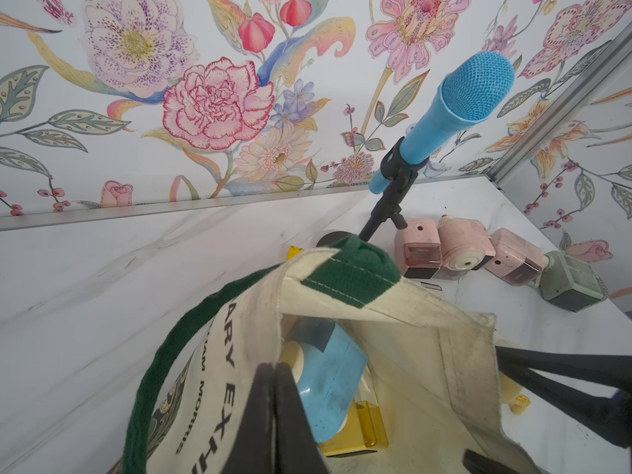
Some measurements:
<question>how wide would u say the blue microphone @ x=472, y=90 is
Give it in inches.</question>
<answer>About 1.6 in across.</answer>
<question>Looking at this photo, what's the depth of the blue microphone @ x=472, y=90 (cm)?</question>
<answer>Close to 21.1 cm.</answer>
